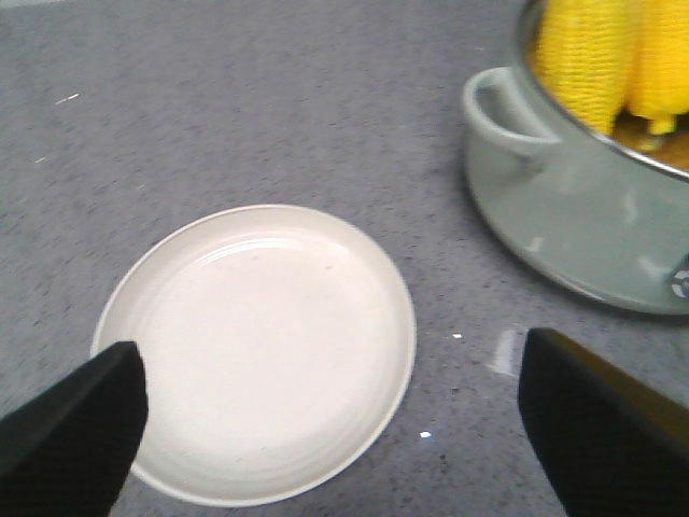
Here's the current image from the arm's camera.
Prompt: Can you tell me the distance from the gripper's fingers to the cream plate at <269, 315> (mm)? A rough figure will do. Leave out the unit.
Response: 237

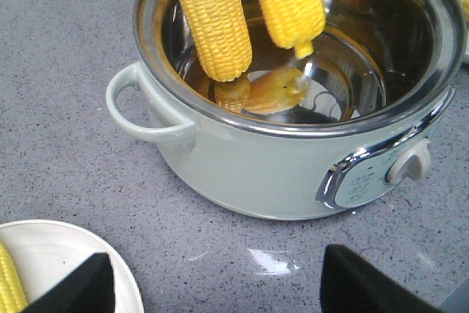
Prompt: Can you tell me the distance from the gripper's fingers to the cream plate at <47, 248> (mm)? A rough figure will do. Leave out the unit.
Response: 255

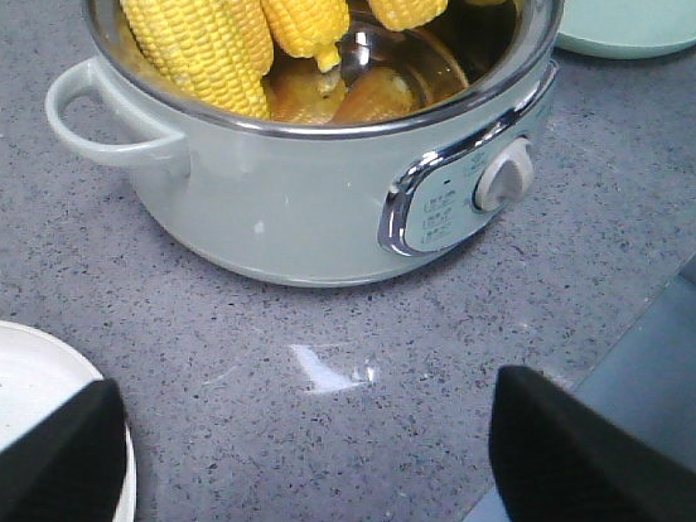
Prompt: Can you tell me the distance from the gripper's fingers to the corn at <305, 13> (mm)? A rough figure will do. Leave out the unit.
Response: 295

